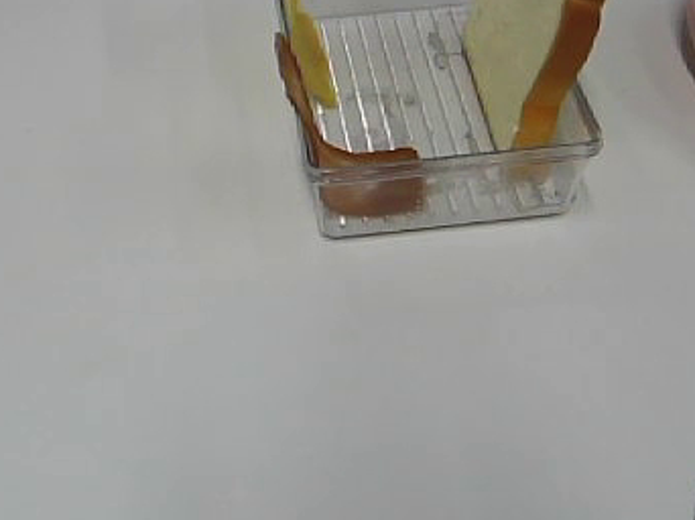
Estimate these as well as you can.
The camera's distance to pixel <482, 354> comes out to 17.2 in.
Judging by eye, pixel <311, 315> is 17.7 in from the camera.
Checking pixel <344, 35> against pixel <513, 173>, the one with less depth is pixel <513, 173>.
The camera's distance to pixel <356, 297> comes out to 18.0 in.
Going straight from pixel <356, 297> to pixel <344, 35> covers 7.7 in.
Of pixel <135, 118> and pixel <293, 437>, the camera is closer to pixel <293, 437>.
